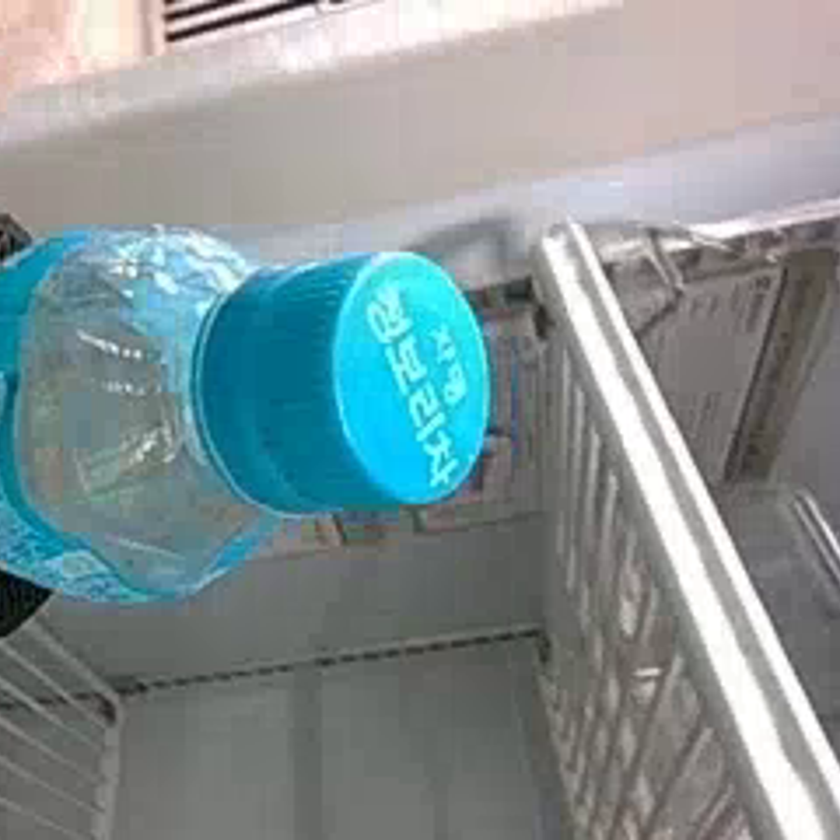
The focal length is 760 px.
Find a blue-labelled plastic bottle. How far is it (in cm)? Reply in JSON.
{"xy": [155, 393], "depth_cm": 10.4}
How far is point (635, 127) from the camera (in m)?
0.22
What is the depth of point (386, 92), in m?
0.21
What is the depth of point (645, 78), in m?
0.21
